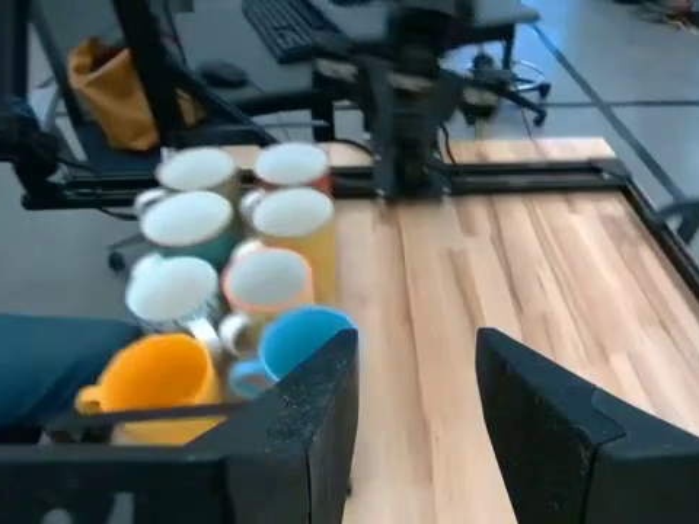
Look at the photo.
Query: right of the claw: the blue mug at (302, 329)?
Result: nope
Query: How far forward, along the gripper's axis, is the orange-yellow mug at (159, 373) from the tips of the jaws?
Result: 0.256 m
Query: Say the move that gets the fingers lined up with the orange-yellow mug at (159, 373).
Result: 0.206 m to the left, 0.179 m down
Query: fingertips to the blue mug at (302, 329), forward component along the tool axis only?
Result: 0.292 m
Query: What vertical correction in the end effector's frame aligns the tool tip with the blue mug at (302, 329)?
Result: 0.155 m down
